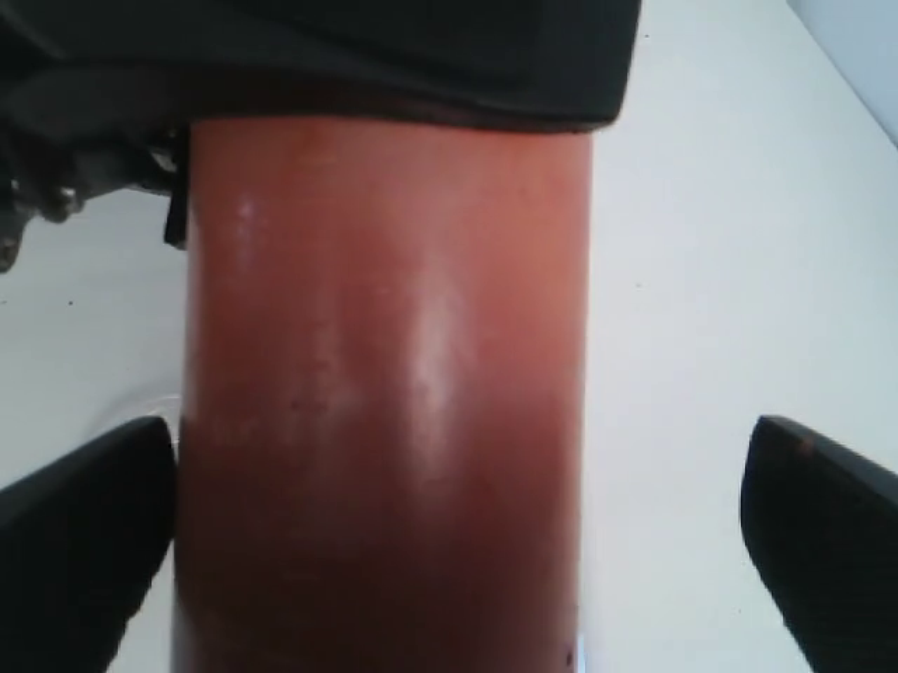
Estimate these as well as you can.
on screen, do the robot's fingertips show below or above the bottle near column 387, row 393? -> The robot's fingertips appear below the bottle near column 387, row 393 in the image.
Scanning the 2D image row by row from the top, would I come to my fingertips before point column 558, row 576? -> Yes.
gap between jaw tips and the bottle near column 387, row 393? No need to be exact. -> I estimate 0.05 m.
